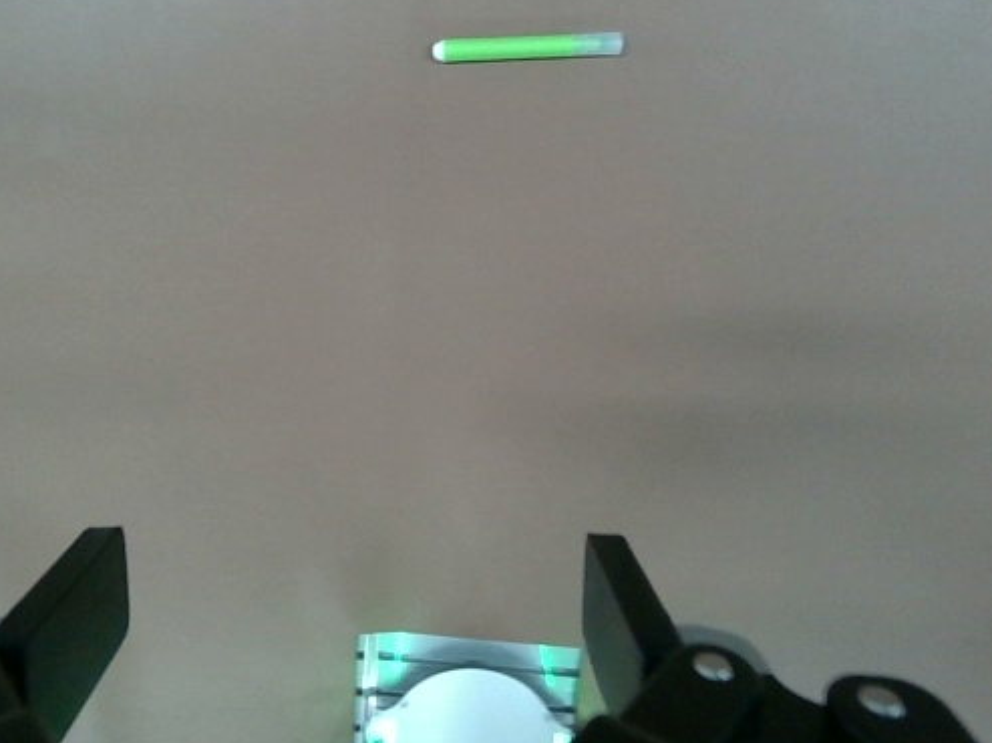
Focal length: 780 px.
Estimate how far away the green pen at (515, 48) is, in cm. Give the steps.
True size ≈ 13.5 cm
Opposite edges: (433, 52), (622, 43)
Size in pixels = sqrt((622 - 433)^2 + (52 - 43)^2) = 189 px
Distance from the camera = focal length * true size / size in pixels = 780 * 13.5 / 189 = 55.7 cm
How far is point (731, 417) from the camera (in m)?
0.62
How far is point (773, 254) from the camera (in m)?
0.58
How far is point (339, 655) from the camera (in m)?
0.69
